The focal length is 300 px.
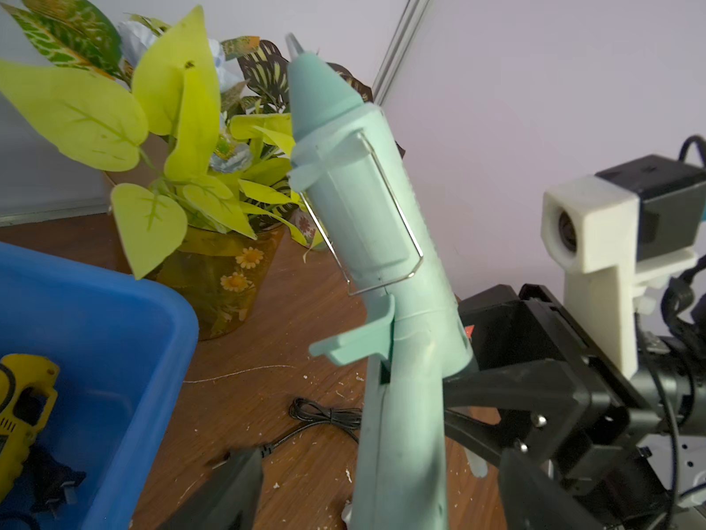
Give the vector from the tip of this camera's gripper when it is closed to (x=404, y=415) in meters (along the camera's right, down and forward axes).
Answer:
(0.011, -0.008, 0.009)

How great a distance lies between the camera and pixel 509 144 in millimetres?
590

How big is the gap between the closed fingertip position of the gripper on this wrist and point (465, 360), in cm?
6.9

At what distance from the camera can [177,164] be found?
0.635 feet

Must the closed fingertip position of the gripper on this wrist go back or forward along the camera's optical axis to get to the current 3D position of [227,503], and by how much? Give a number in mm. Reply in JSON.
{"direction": "back", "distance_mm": 22}

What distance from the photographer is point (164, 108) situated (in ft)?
0.602

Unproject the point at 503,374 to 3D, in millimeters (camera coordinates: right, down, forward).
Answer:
(72, 49, 134)

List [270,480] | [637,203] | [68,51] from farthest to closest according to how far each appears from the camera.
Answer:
[270,480] → [68,51] → [637,203]

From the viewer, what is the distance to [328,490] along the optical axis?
11.85 inches

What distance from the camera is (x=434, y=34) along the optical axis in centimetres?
62.4

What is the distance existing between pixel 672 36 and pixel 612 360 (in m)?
0.586

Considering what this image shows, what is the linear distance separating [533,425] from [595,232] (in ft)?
0.285

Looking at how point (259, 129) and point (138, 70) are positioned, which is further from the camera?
point (259, 129)

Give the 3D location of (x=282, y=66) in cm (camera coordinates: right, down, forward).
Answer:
(-7.5, -20.3, 35.0)

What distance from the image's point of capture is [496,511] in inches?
14.21

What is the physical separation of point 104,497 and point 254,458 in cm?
13.0

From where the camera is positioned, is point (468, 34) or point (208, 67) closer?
point (208, 67)

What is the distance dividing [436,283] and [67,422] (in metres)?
0.324

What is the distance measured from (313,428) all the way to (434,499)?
281 mm

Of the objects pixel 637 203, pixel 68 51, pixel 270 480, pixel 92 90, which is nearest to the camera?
pixel 637 203

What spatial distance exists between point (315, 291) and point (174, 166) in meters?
0.311

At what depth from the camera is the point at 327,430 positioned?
13.51 inches

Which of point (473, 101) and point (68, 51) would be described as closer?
point (68, 51)

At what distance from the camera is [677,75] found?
435mm

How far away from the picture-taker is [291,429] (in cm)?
32.6

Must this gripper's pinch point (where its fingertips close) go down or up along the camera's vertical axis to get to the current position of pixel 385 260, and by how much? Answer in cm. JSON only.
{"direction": "up", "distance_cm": 5.8}

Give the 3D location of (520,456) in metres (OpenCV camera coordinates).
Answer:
(0.049, 0.052, 0.080)
